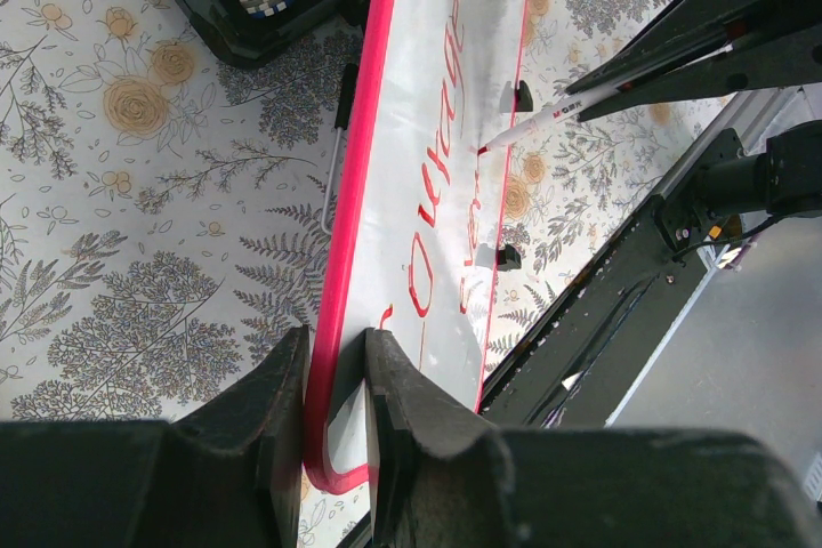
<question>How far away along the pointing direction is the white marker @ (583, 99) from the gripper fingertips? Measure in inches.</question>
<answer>6.3 inches.</answer>
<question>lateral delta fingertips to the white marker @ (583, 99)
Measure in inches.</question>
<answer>Right 5.0 inches.</answer>
